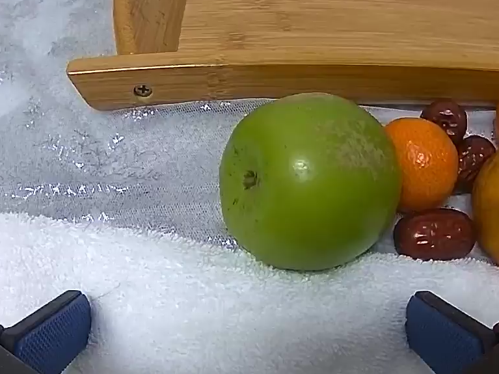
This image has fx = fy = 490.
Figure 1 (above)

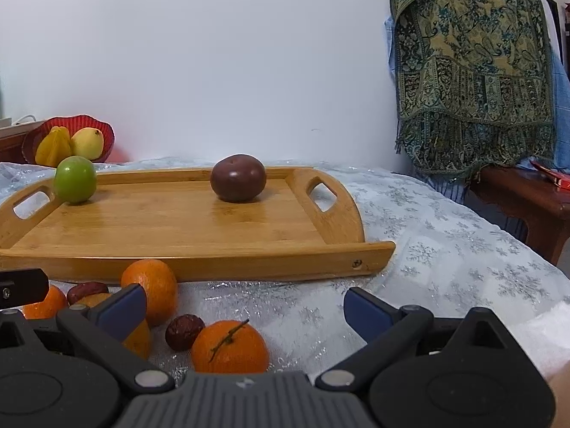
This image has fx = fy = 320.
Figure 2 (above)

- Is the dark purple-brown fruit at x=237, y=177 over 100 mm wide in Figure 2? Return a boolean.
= false
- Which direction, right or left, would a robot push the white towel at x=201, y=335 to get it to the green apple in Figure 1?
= right
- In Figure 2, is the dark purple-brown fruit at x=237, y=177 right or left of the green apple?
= right
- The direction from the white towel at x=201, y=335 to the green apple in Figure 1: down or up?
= up
